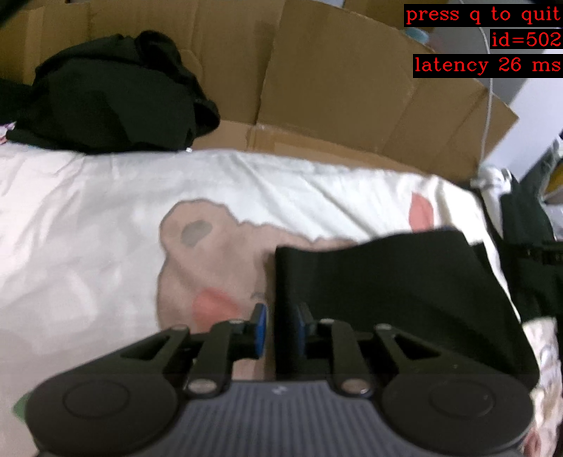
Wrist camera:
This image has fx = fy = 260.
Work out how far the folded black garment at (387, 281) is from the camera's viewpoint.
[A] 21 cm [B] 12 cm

[A] 21 cm

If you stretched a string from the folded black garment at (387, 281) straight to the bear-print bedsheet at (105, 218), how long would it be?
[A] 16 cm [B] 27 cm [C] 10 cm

[B] 27 cm

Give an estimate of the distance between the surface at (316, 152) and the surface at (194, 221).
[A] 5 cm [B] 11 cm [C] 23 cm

[C] 23 cm

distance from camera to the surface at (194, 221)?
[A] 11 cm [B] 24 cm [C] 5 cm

[B] 24 cm

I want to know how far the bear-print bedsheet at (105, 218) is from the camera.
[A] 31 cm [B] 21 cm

[B] 21 cm

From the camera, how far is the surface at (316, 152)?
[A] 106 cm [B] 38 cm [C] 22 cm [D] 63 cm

[B] 38 cm

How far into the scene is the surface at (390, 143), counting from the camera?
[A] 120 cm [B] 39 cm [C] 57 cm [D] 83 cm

[B] 39 cm

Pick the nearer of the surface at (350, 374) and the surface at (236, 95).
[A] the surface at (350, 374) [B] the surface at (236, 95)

[A] the surface at (350, 374)

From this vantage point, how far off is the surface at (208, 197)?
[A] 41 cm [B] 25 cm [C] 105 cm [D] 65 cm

[B] 25 cm

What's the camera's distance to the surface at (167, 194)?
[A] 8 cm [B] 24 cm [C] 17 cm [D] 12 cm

[B] 24 cm

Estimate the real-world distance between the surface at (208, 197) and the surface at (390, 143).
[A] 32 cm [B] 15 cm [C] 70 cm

[A] 32 cm

